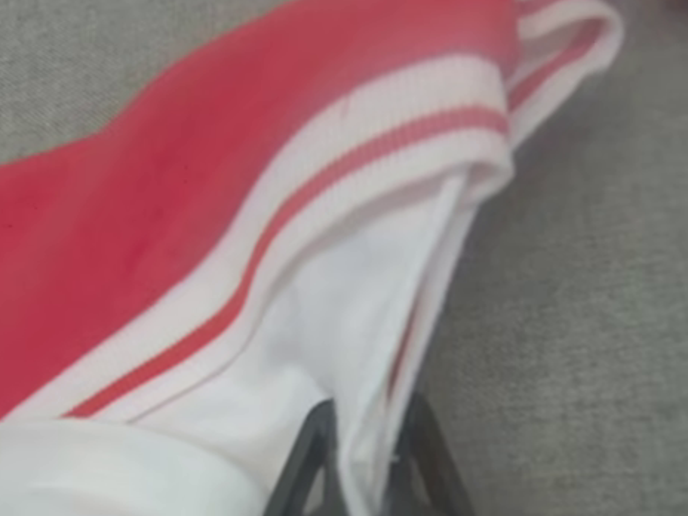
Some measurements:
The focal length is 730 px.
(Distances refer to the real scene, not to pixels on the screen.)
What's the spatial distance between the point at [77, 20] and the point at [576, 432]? 151mm
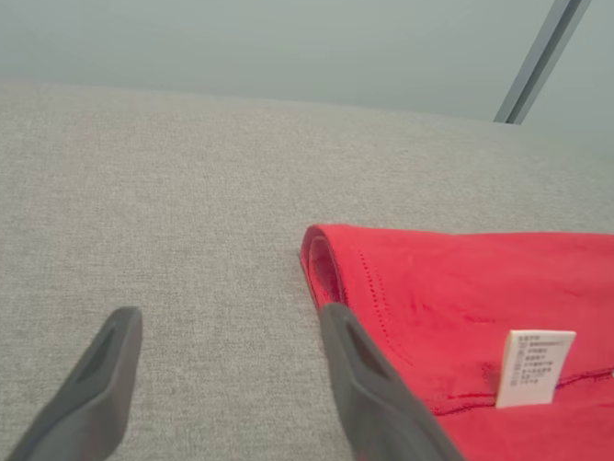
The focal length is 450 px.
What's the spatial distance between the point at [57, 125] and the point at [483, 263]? 284mm
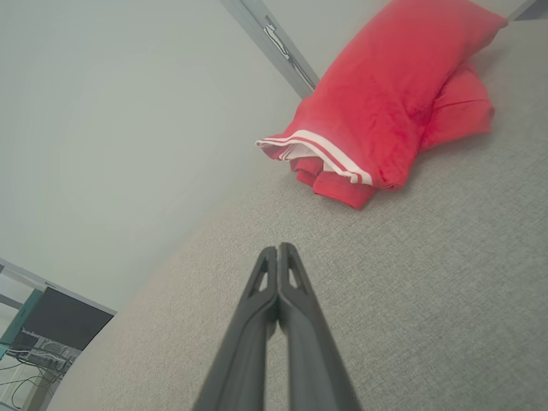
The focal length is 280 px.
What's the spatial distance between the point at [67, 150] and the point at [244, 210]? 485mm
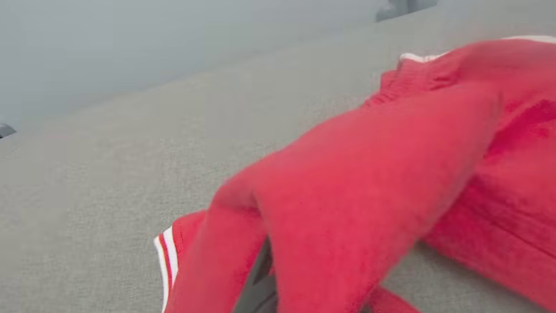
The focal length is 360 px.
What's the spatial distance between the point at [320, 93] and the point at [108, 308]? 239mm
